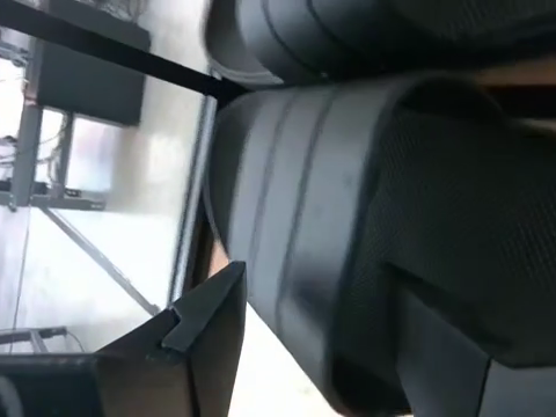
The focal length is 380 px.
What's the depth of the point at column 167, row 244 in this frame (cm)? 207.4 cm
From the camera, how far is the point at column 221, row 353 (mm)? 78 mm
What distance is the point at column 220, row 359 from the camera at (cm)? 7.7 cm
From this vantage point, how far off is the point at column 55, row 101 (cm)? 206.3 cm
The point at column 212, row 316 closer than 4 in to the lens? Yes
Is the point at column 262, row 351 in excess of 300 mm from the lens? No
